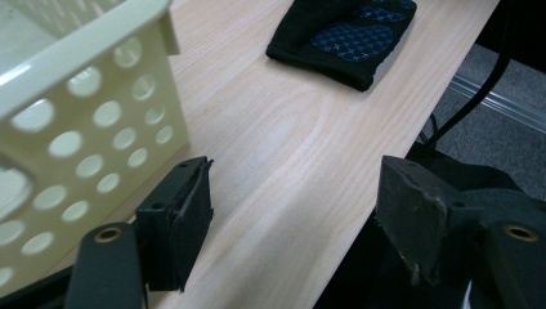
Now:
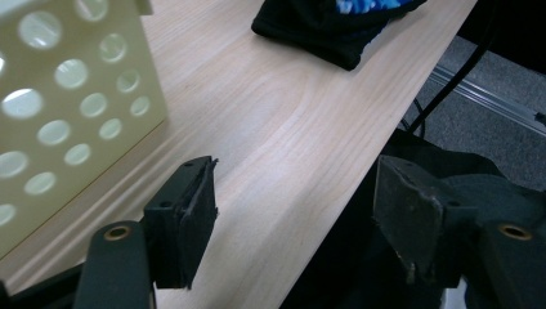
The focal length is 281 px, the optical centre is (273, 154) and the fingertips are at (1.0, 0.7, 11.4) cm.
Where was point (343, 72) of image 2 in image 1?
[356, 93]
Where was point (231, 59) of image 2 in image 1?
[247, 83]
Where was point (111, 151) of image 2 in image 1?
[137, 176]
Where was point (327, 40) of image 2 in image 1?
[341, 63]
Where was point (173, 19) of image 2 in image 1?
[192, 44]
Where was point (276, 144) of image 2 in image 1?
[292, 167]
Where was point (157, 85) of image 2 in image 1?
[180, 114]
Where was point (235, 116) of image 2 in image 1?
[252, 140]
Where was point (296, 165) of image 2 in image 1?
[313, 188]
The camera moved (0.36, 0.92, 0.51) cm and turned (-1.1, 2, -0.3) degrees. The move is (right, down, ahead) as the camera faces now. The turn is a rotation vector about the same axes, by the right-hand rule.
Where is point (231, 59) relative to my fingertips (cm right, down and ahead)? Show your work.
Same point in image 1: (247, 83)
Lens distortion: small
Corrected for the turn = (247, 83) rotated by (1.1, -2, 0.3) degrees = (237, 77)
Shift in y = 77 - 59 = 18 px
Pixels from centre = 77 - 154 = -77 px
Depth = (focal length · move down - pixels from centre · move ahead) / shift = (281 · 0.92 - (-77) · 0.51) / 18 = (258.52 - (-39.27)) / 18 = 297.79 / 18 = 16.5 cm
Right of the camera = (x - centre x) · depth / focal length = (231 - 273) · 16.5 / 281 = -2.5 cm
Down from the camera = (y - centre y) · depth / focal length = (59 - 154) · 16.5 / 281 = -5.6 cm
Offset = (right, down, depth) - fingertips = (-2.5, -5.6, 16.5) - (1.0, 0.7, 11.4) = (-3.5, -6.3, 5.1) cm
Is that point where the fingertips would close? no
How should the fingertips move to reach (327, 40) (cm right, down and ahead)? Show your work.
Same point in image 1: (341, 63)
Lens distortion: small
Corrected for the turn = (341, 63) rotated by (1.1, -2, 0.3) degrees = (332, 58)
Shift in y = 58 - 40 = 18 px
Pixels from centre = 58 - 154 = -96 px
Depth = (focal length · move down - pixels from centre · move ahead) / shift = (281 · 0.92 - (-96) · 0.51) / 18 = (258.52 - (-48.96)) / 18 = 307.48 / 18 = 17.1 cm
Right of the camera = (x - centre x) · depth / focal length = (327 - 273) · 17.1 / 281 = 3.3 cm
Down from the camera = (y - centre y) · depth / focal length = (40 - 154) · 17.1 / 281 = -6.9 cm
Offset = (right, down, depth) - fingertips = (3.3, -6.9, 17.1) - (1.0, 0.7, 11.4) = (2.3, -7.6, 5.7) cm
Is that point where the fingertips would close? no
